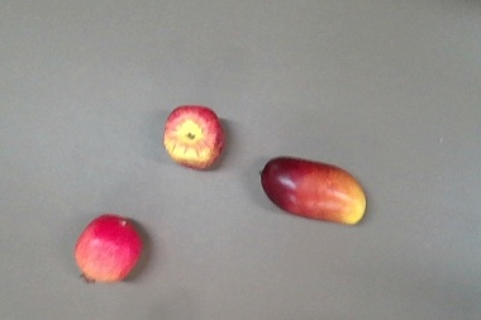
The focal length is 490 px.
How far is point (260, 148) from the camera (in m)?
0.592
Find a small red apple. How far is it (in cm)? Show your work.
Location: (109, 244)
Opposite edges: (75, 247), (142, 247)
Size in pixels = 142 - 75 = 67 px
Actual size ~ 7.6 cm
Depth = focal length * actual size / size in pixels = 490 * 7.6 / 67 = 55.6 cm
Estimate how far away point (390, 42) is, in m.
0.569
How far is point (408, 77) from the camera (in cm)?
56.8
